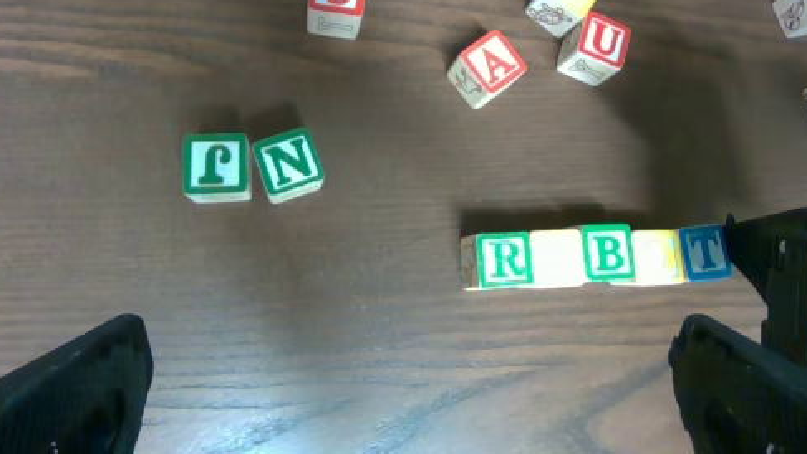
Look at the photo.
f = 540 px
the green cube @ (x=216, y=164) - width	0.031m.
